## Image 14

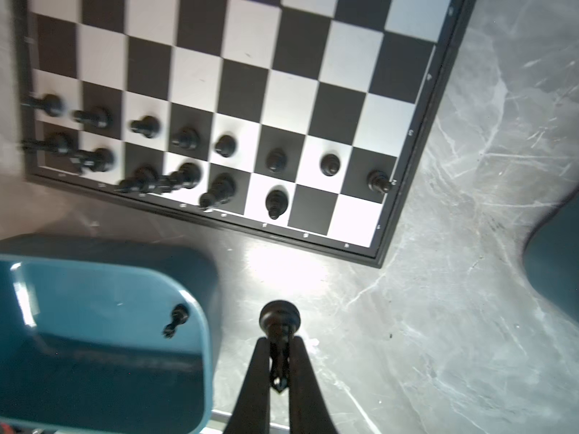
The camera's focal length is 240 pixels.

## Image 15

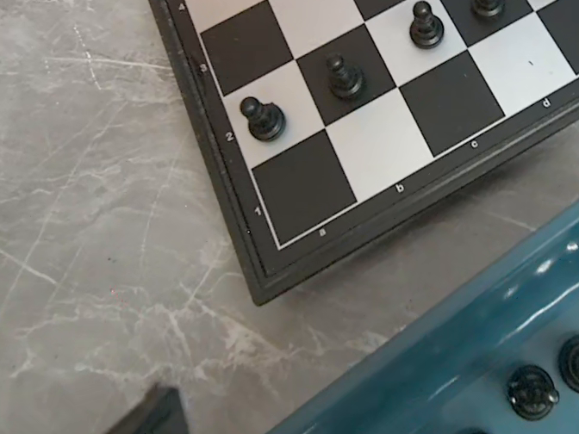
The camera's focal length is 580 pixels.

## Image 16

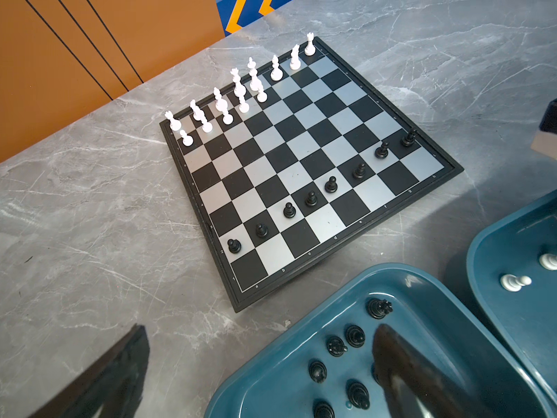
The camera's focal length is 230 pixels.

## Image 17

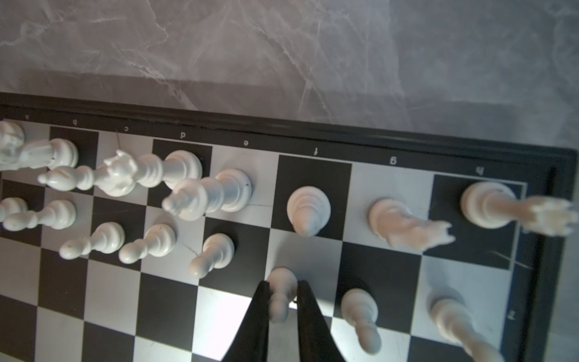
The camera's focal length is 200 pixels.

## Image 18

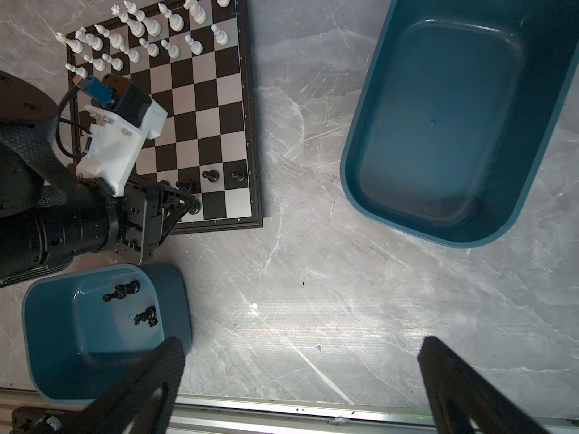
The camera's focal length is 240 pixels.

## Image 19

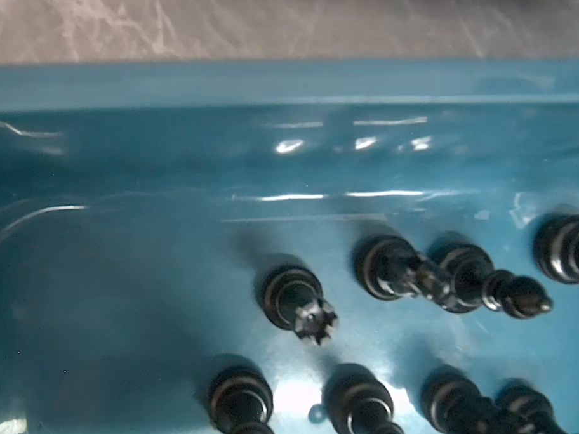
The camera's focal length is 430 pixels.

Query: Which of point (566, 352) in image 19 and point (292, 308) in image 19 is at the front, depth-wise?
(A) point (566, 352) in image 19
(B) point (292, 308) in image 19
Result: B
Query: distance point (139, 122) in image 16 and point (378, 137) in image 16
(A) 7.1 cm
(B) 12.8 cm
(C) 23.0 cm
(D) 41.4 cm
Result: D
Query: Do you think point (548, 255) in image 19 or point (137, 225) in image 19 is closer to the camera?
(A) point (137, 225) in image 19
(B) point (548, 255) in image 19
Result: A
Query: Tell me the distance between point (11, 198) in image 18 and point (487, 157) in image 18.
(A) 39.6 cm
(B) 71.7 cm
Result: A
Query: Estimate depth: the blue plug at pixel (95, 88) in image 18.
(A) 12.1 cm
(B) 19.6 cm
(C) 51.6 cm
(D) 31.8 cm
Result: B
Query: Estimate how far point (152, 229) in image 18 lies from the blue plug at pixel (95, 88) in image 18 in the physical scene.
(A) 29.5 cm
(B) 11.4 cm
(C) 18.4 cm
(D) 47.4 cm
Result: B
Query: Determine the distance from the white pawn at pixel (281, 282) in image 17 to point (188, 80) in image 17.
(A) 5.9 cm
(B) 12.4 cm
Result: B
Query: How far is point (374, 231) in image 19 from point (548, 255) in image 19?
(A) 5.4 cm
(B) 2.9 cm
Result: A
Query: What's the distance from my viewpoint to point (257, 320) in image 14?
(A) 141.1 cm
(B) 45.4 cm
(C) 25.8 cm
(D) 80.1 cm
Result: C
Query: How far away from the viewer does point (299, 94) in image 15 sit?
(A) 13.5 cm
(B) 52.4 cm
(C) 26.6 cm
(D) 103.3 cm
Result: C
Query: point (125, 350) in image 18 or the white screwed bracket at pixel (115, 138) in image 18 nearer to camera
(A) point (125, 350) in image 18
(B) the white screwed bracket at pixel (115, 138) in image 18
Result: B
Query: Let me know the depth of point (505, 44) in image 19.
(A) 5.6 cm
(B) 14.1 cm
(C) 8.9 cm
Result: B
